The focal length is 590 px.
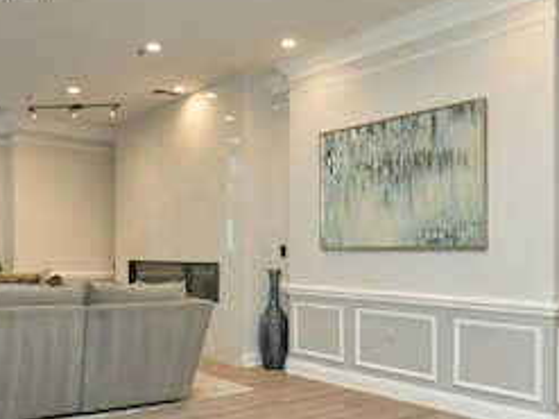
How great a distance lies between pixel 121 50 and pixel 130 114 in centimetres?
252

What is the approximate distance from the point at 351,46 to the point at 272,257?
2205 millimetres

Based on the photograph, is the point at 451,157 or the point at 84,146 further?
the point at 84,146

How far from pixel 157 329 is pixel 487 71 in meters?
2.99

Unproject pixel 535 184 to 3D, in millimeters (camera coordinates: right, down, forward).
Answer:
(1660, -136, 4175)

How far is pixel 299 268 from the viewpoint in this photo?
5792 mm

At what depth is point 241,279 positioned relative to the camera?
20.0 ft

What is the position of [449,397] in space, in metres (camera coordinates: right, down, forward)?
(1.22, 1.40, 4.40)

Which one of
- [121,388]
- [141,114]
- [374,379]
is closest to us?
[121,388]

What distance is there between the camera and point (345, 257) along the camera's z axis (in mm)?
5361

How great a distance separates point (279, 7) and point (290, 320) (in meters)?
2.88

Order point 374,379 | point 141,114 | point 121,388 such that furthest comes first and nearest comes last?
point 141,114, point 374,379, point 121,388

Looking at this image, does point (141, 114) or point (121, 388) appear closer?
point (121, 388)

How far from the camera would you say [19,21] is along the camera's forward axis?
15.6 ft

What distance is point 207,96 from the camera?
6798 mm

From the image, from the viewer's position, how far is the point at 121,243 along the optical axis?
27.1 feet

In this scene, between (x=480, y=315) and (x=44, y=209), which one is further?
(x=44, y=209)

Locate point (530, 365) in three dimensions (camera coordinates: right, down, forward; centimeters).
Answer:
(163, 106, 404)

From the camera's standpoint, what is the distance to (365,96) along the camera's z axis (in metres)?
5.29

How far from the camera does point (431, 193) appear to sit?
4.74 m

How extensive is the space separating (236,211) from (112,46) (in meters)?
2.04

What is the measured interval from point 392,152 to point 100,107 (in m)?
4.22

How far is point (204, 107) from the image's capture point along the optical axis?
6.81m
